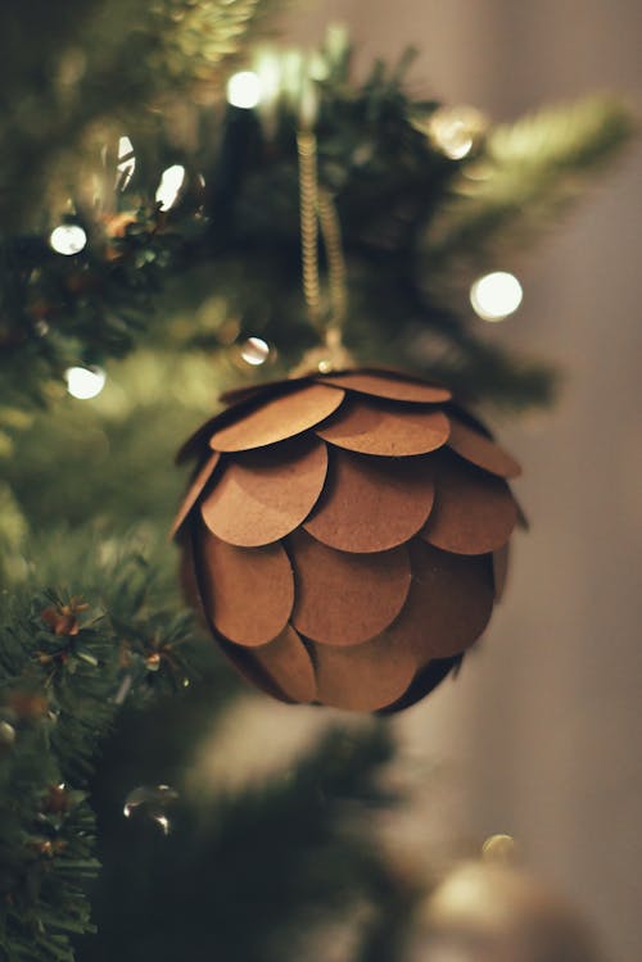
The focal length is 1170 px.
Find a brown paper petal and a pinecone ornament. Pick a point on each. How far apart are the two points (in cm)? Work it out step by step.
Brown paper petal: pixel (389, 386), depth ~ 26.4 cm
Pinecone ornament: pixel (347, 536), depth ~ 24.6 cm
Gap across the image ~ 3.4 cm
Depth gap = 26.4 - 24.6 = 1.8 cm
Distance = sqrt(gap across the image**2 + depth gap**2) = sqrt(3.4**2 + 1.8**2) = 3.8 cm
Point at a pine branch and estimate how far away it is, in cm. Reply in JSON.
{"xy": [524, 184], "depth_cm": 34.3}
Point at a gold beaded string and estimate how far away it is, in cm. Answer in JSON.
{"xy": [310, 246], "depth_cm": 32.7}
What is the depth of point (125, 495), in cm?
35.8
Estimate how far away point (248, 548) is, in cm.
25.5
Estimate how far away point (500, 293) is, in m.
0.362
